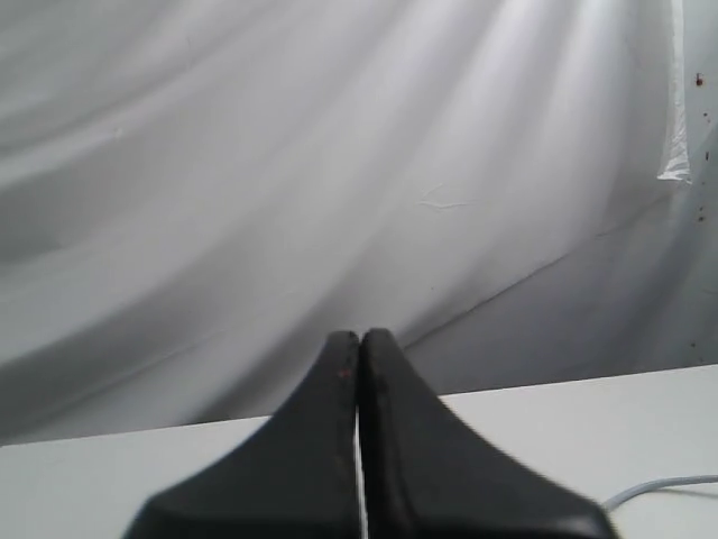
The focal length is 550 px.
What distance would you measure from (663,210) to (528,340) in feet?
1.121

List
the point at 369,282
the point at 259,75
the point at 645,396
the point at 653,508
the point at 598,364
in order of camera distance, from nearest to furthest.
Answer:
1. the point at 653,508
2. the point at 645,396
3. the point at 259,75
4. the point at 369,282
5. the point at 598,364

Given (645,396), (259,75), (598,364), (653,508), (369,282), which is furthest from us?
(598,364)

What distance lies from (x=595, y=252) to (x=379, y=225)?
1.338ft

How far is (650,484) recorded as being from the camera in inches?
21.80

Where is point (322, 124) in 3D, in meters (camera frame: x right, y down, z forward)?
(-0.058, -0.202, 0.928)

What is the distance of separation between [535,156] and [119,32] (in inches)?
28.22

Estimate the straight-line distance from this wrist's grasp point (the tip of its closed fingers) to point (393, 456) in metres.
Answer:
0.049

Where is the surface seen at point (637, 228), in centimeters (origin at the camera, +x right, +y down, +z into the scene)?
(51.8, -3.0, 102.7)

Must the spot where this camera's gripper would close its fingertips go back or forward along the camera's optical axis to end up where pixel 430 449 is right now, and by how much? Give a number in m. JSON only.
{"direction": "back", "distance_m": 0.048}

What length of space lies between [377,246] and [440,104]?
265 millimetres

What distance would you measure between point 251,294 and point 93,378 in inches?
12.31

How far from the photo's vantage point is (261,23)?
0.893 metres

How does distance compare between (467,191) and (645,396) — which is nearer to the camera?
(645,396)

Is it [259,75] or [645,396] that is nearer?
[645,396]

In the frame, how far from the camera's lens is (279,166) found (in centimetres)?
93.2

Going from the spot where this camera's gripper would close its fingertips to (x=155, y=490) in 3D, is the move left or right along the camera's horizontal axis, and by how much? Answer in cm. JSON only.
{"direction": "left", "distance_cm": 23.3}

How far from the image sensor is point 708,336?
1.088m

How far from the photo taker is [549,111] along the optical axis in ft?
3.145

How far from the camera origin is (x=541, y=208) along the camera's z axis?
996mm

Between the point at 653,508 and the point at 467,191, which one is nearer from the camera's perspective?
the point at 653,508

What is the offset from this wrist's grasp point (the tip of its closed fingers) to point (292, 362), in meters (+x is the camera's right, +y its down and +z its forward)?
(-0.119, 0.181, 0.884)

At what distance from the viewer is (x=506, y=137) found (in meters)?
0.961

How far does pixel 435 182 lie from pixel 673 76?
0.446m

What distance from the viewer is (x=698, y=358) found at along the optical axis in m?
1.095

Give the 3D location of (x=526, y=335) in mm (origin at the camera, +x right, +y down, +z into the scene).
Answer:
(321, 171, 1049)

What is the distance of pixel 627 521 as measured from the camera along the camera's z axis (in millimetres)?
513
